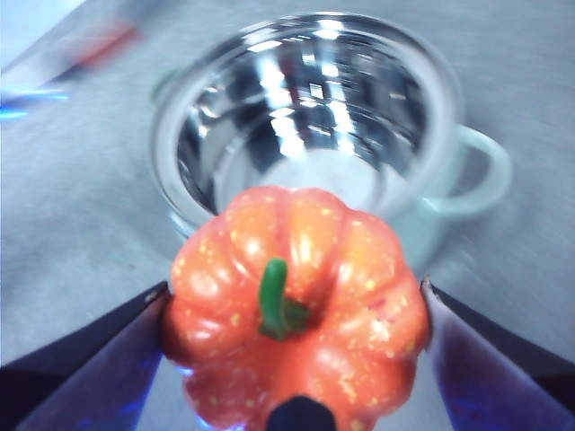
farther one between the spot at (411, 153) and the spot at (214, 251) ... The spot at (411, 153)
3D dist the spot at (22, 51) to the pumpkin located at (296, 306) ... 832 mm
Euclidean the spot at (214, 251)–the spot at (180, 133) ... 279 mm
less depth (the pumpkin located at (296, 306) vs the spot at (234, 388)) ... The spot at (234, 388)
